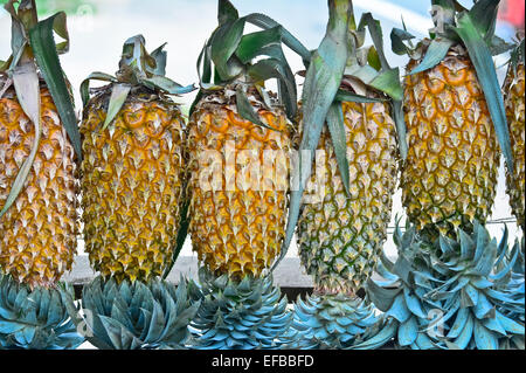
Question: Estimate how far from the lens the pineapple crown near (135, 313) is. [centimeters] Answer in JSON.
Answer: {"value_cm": 97.1}

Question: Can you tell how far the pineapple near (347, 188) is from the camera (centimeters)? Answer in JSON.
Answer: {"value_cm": 94.2}

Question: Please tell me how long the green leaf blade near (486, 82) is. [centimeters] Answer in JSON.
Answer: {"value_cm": 17.3}

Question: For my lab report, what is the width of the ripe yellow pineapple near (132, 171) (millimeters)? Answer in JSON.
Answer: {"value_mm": 107}

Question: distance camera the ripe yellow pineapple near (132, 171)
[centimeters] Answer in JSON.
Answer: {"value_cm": 94.5}

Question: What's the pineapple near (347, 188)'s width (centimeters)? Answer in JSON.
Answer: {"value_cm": 9.2}

